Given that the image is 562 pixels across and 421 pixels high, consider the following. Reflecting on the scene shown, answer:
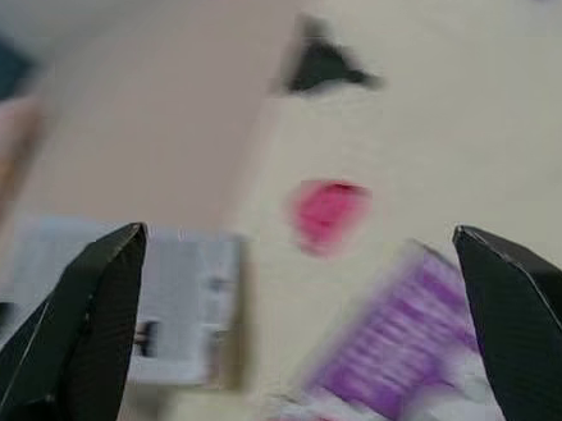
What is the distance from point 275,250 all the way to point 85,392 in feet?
1.255

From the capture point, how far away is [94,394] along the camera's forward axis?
0.253ft

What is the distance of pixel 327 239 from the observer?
1.418ft

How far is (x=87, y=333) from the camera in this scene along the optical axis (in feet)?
0.246

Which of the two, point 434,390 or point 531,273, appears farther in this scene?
point 434,390

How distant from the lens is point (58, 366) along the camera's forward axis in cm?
6.8

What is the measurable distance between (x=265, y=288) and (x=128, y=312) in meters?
0.345

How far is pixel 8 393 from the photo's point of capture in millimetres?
65

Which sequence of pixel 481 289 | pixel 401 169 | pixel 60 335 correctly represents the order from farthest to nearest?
pixel 401 169 → pixel 481 289 → pixel 60 335

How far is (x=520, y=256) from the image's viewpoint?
0.094 metres

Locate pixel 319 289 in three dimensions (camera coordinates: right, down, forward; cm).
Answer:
(3.0, 6.1, 40.9)

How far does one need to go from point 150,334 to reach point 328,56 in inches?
13.78

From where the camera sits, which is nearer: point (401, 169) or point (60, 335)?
point (60, 335)

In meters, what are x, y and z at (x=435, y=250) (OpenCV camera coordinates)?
(0.108, 0.027, 0.370)

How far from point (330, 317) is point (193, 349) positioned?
4.30 inches

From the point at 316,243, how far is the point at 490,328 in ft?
1.100

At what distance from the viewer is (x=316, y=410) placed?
35.2 centimetres

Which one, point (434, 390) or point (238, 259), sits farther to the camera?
point (238, 259)

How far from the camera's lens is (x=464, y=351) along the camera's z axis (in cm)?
31.6

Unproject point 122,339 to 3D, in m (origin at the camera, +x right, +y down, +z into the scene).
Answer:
(-0.028, 0.023, 0.092)

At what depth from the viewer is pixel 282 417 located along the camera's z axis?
36.5 centimetres

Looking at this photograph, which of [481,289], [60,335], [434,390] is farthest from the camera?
[434,390]

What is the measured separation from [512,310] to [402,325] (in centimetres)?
26.8
